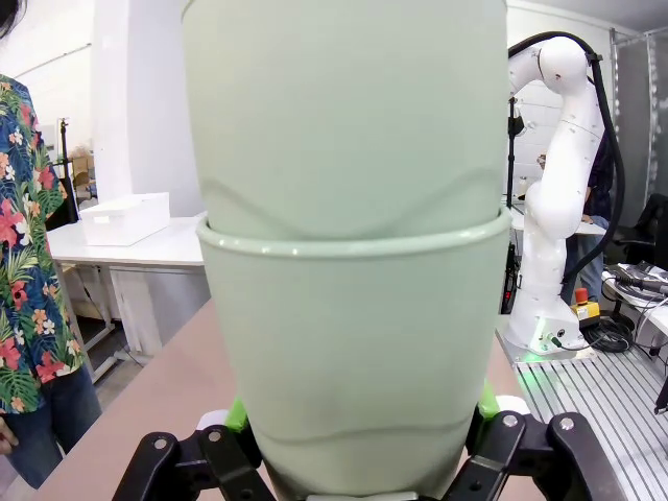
Which is the more faraway one, pixel (x=437, y=395) or pixel (x=31, y=347)?
pixel (x=31, y=347)
Report the depth value at pixel (x=381, y=301). [centimeters]
6.7 cm
What is the depth value of pixel (x=384, y=170)? [centimeters]
6.1 cm
which of pixel (x=657, y=241) and pixel (x=42, y=42) does the camera see from farther away
pixel (x=42, y=42)
What's the depth to pixel (x=514, y=310)? [centimeters]
86.3 cm
